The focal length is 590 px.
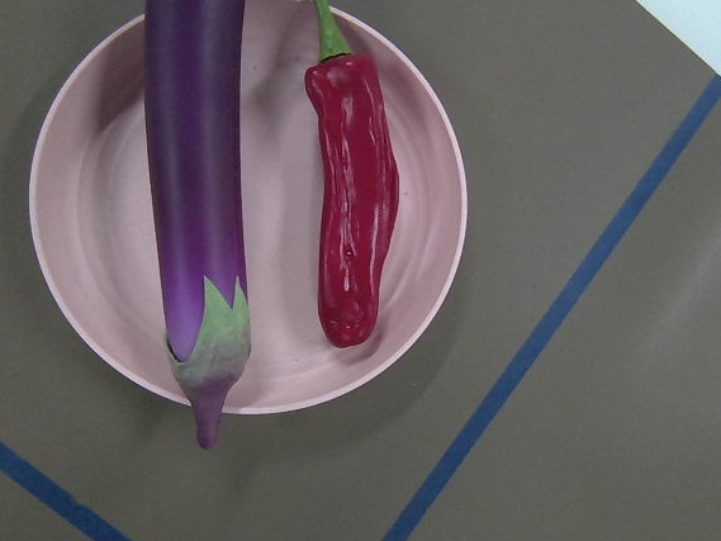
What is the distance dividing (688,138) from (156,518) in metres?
0.35

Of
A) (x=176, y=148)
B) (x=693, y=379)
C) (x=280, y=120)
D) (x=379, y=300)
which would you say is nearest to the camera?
(x=176, y=148)

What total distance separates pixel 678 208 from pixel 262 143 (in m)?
0.23

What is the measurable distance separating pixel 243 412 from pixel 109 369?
0.243 ft

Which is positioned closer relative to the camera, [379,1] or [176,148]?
[176,148]

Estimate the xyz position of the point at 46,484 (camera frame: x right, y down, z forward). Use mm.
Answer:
(-147, 100, 279)

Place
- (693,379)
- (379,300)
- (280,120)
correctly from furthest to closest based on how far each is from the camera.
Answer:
(693,379), (280,120), (379,300)

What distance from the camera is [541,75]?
1.063ft

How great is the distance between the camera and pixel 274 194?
0.30m

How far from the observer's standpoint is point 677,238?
32.6cm

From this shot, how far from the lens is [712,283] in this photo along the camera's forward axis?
32.6 centimetres

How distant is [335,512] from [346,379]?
0.07m

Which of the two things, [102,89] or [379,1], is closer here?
[102,89]

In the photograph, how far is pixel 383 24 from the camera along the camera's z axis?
31.6cm

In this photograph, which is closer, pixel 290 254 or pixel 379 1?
pixel 290 254

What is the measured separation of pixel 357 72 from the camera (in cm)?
26.5

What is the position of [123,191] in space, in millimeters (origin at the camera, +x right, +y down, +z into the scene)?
(-114, -38, 286)

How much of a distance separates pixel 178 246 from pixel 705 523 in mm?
309

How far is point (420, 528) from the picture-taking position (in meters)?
0.30

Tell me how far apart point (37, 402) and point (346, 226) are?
168mm

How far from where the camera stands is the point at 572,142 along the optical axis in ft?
1.06

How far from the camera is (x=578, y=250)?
31.8cm

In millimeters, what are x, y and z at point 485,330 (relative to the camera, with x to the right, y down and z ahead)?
(66, 31, 309)
